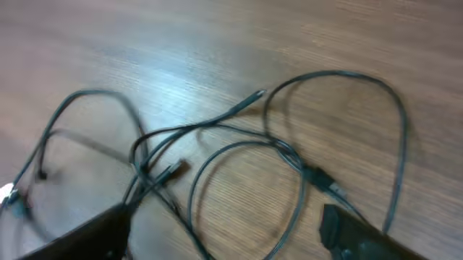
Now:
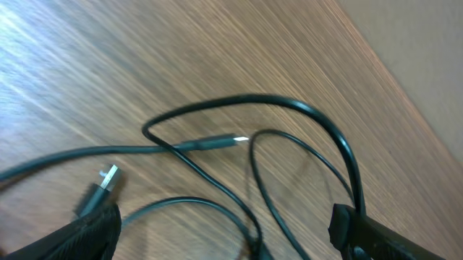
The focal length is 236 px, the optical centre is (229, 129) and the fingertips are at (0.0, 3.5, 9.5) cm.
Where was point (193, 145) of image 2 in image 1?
[234, 109]
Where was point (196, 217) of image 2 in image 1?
[255, 155]
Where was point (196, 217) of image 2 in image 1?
[254, 155]
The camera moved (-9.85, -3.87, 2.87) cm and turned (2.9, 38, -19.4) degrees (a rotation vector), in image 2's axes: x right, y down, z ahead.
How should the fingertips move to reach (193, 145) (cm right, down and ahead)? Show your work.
Match in image 1: (234, 109)
Lens distortion: small
Without the rotation = (234, 109) rotated by (-2.9, -38, 19.4) degrees = (63, 90)
Parallax in x = 63 − 193 = -130 px
Pixels from centre = 63 − 229 = -166 px
Depth = (focal length × move right − pixels from centre × move ahead) / parallax = (236 × (-9.85) − (-166) × 2.87) / (-130) = (-2324.6 − (-476.42)) / (-130) = -1848.18 / (-130) = 14.2 cm
Right of the camera = (x − centre x) × depth / focal length = (193 − 229) × 14.2 / 236 = -2.2 cm
Down from the camera = (y − centre y) × depth / focal length = (145 − 129) × 14.2 / 236 = 1.0 cm
Offset = (right, down, depth) − fingertips = (-2.2, 1.0, 14.2) − (0.0, 3.5, 9.5) = (-2.2, -2.5, 4.7) cm
If I closed now, would that point be between the fingertips? no
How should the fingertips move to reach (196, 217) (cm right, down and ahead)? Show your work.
Match in image 1: (255, 155)
Lens distortion: small
Without the rotation = (255, 155) rotated by (-2.9, -38, 19.4) degrees = (70, 151)
Parallax in x = 70 − 196 = -126 px
Pixels from centre = 70 − 229 = -159 px
Depth = (focal length × move right − pixels from centre × move ahead) / parallax = (236 × (-9.85) − (-159) × 2.87) / (-126) = (-2324.6 − (-456.33)) / (-126) = -1868.27 / (-126) = 14.8 cm
Right of the camera = (x − centre x) × depth / focal length = (196 − 229) × 14.8 / 236 = -2.1 cm
Down from the camera = (y − centre y) × depth / focal length = (217 − 129) × 14.8 / 236 = 5.5 cm
Offset = (right, down, depth) − fingertips = (-2.1, 5.5, 14.8) − (0.0, 3.5, 9.5) = (-2.1, 2.0, 5.3) cm
If I closed now, would that point be between the fingertips? no
